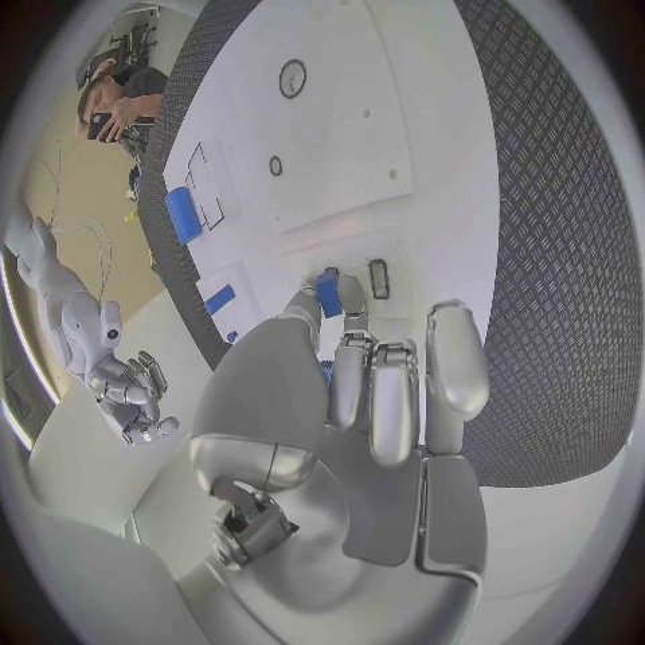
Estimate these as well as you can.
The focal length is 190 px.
Checking the spot at pixel (x=247, y=212) against the spot at pixel (x=344, y=273), the farther from the camera turns out to be the spot at pixel (x=247, y=212).
The distance from the camera to the spot at pixel (x=190, y=174) is 144 millimeters.
From the viewpoint of this photo, the spot at pixel (x=333, y=169) is 95 millimeters away.
Along the camera's viewing axis, the spot at pixel (x=340, y=222) is 115 millimeters out.
Measured from the camera, the spot at pixel (x=325, y=191) is 104 millimeters away.
The scene depth at the spot at pixel (x=210, y=328) is 378 millimeters.
